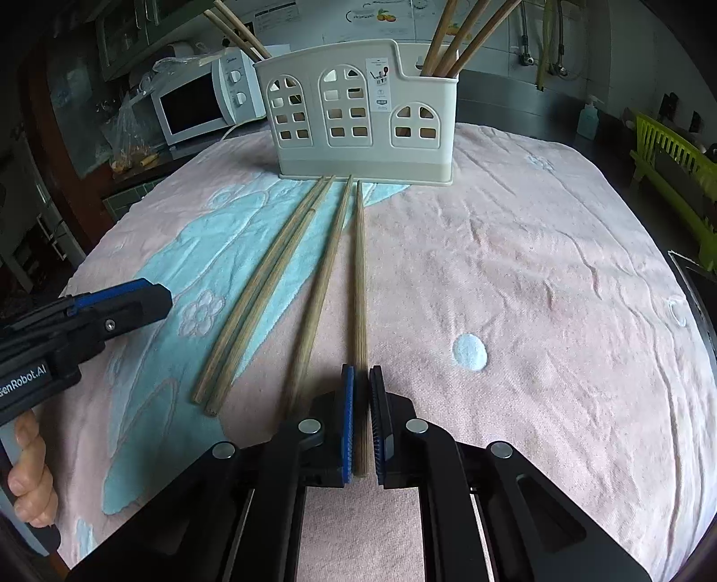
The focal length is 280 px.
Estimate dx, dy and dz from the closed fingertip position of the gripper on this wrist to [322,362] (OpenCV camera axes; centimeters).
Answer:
(-1.9, -0.7, 0.9)

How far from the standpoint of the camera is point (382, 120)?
8.00 inches

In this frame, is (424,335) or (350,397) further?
(424,335)

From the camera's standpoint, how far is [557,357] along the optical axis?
0.12 metres

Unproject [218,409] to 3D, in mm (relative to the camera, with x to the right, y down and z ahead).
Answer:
(-73, 55, 124)

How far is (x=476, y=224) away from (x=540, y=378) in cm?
12.5

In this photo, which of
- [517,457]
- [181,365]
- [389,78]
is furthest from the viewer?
[389,78]

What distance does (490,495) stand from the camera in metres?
0.05

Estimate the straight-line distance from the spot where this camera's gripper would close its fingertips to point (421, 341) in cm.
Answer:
3.8

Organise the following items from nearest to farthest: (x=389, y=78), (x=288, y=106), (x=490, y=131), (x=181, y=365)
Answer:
(x=181, y=365) → (x=389, y=78) → (x=288, y=106) → (x=490, y=131)

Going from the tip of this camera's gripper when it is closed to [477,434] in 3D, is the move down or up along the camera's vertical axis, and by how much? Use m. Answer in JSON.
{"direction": "down", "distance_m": 0.022}

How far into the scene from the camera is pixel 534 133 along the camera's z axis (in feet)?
2.33

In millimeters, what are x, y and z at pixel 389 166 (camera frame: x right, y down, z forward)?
(30, -131, 238)

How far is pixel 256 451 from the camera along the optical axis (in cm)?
7.1

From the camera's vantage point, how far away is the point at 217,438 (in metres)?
0.12

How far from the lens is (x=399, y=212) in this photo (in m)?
0.21

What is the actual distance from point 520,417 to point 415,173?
0.729ft

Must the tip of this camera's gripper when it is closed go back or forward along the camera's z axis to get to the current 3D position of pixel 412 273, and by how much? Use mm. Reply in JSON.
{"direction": "forward", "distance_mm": 40}

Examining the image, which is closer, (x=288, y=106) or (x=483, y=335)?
(x=483, y=335)

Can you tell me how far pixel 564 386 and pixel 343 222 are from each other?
189 mm

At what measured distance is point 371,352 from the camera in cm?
13.9

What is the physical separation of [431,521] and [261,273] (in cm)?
17.4

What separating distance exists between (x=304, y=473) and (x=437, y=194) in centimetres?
23.6

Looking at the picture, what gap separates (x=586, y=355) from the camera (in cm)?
11.8

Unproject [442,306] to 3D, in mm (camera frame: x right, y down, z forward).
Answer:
(48, 1, 151)

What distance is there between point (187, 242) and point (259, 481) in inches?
9.59

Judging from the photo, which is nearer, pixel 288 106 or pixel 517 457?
pixel 517 457
